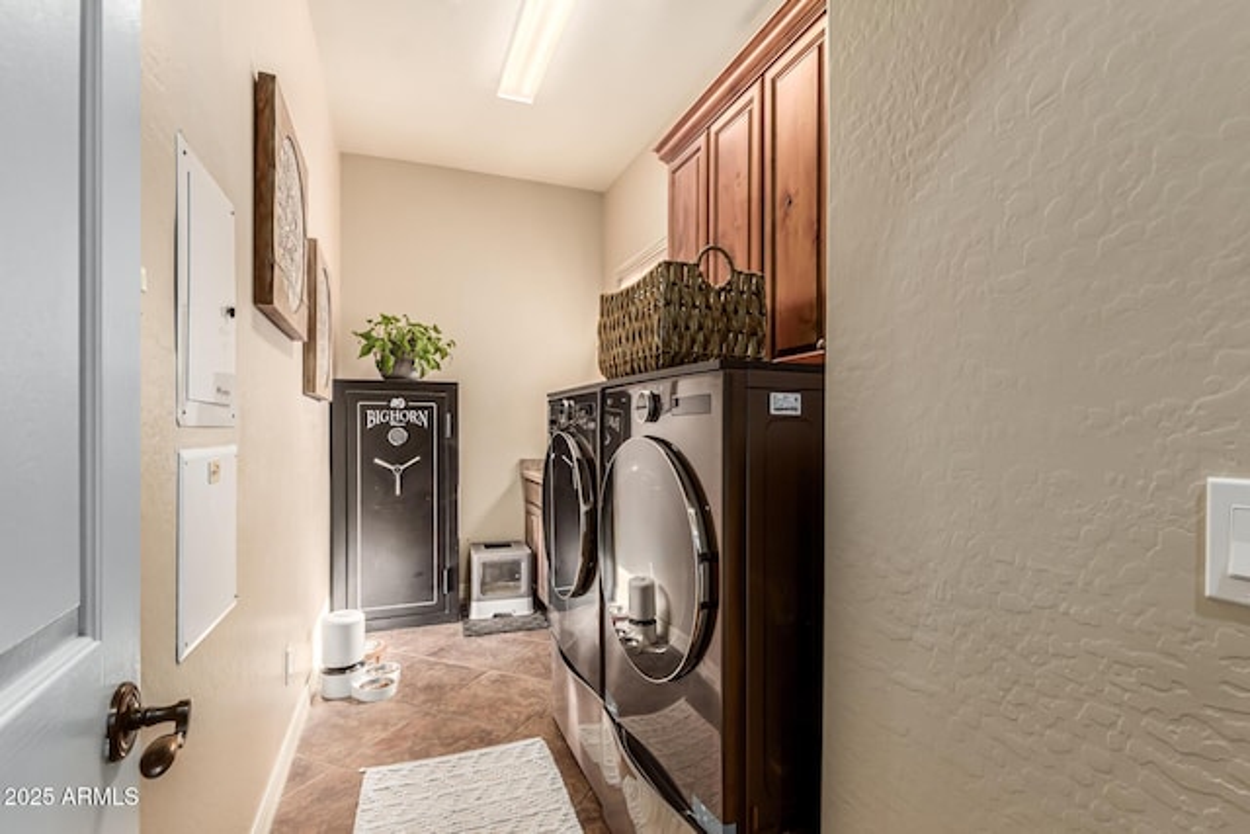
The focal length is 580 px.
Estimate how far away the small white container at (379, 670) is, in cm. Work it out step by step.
Edge pixels: (364, 673), (400, 670)
Real size ≈ 17.8 cm
Apparent size = √((400 − 364)² + (673 − 670)²) = 36 px
Depth = focal length × real size ÷ apparent size = 580 × 17.8 ÷ 36 = 286.8 cm
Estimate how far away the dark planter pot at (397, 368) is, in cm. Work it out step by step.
Edge pixels: (377, 369), (422, 369)
Real size ≈ 28.9 cm
Apparent size = 422 − 377 = 45 px
Depth = focal length × real size ÷ apparent size = 580 × 28.9 ÷ 45 = 372.5 cm
